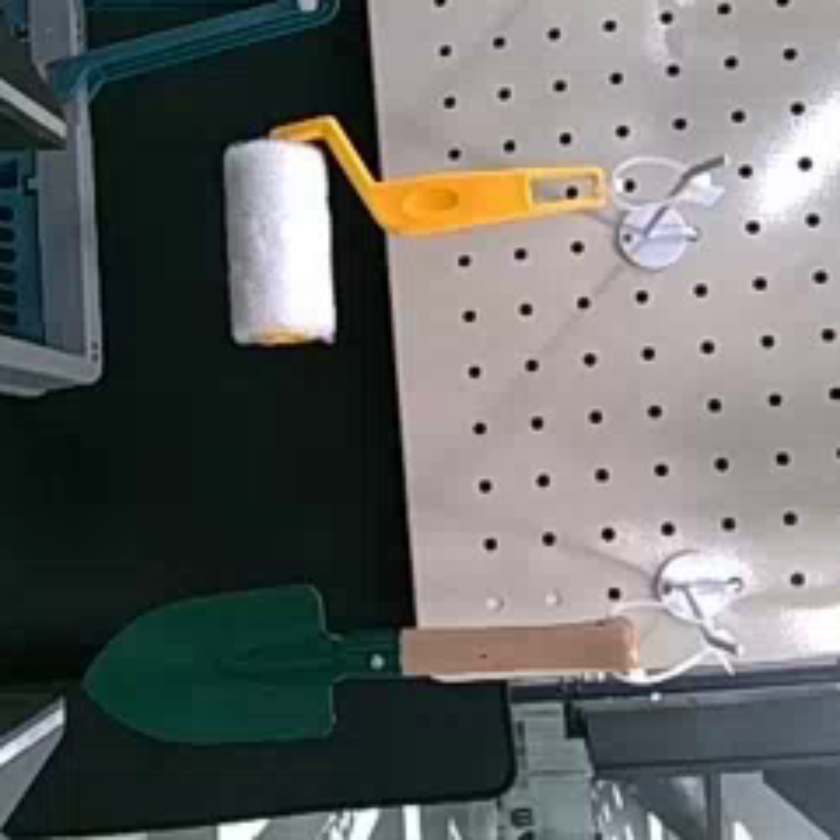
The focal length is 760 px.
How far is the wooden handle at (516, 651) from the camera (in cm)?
28.6
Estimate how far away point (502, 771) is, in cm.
41.7
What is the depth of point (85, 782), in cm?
42.8
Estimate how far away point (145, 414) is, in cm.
42.5
